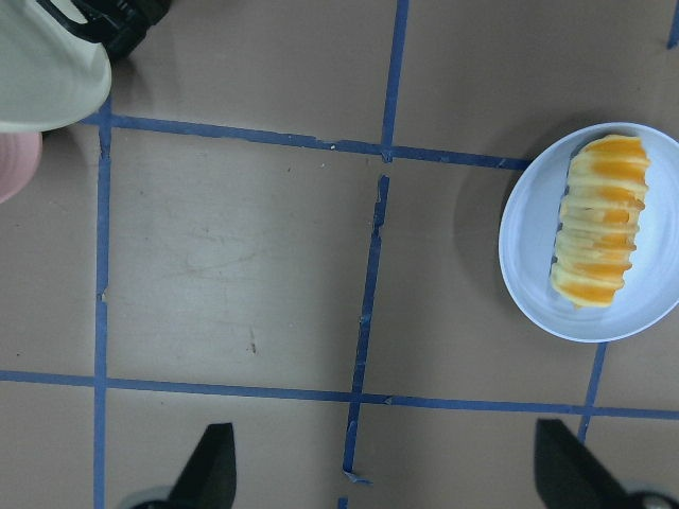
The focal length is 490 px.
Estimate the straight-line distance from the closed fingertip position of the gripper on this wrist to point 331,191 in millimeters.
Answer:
299

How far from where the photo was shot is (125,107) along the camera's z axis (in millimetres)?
409

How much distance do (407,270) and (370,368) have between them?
0.337ft

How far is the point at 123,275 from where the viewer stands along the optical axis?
438 mm

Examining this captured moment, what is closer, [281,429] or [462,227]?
[462,227]

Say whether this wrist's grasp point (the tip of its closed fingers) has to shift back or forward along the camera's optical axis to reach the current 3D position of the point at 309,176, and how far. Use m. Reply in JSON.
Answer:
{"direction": "forward", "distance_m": 0.272}

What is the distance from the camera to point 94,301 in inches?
17.39

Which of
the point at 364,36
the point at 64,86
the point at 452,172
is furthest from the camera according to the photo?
the point at 452,172

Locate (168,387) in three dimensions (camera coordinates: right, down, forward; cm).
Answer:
(-16.7, 12.7, 46.5)

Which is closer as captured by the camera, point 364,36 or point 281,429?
point 364,36

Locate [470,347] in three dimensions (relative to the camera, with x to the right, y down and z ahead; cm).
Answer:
(12.3, 9.1, 47.9)

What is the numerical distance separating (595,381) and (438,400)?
0.162m

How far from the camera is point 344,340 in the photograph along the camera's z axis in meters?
0.468

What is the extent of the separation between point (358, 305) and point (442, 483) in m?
0.215

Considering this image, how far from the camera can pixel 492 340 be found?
47.9cm

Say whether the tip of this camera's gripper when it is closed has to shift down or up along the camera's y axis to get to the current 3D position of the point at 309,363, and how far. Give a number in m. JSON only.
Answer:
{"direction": "down", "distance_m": 0.046}

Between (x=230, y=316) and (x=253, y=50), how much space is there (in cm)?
23.4

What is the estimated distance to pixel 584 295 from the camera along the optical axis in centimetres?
43.1

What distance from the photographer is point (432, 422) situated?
49.3 cm

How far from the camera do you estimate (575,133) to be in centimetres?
41.3

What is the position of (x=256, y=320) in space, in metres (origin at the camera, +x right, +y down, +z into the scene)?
(-0.082, 0.063, 0.457)

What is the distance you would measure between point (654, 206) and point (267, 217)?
1.177 ft

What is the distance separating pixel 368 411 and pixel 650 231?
0.321 meters

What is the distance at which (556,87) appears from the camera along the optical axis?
0.432 metres

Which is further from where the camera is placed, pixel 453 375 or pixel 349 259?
pixel 453 375

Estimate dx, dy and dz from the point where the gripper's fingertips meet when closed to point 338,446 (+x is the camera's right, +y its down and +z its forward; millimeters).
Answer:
(-17, 135, 331)

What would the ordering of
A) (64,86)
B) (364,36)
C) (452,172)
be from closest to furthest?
(64,86) → (364,36) → (452,172)
